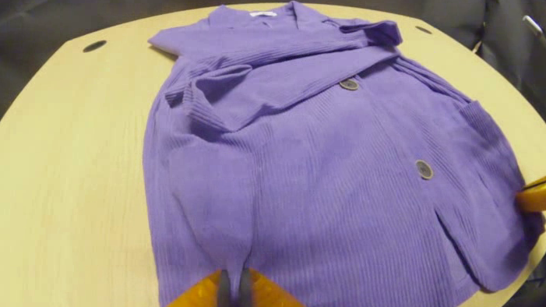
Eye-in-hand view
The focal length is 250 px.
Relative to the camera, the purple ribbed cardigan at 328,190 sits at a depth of 0.192 meters.
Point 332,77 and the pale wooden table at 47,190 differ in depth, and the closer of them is the pale wooden table at 47,190.
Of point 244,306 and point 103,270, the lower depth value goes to point 244,306.
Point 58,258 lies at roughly 0.131 meters from the camera.
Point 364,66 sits 0.297 meters from the camera.
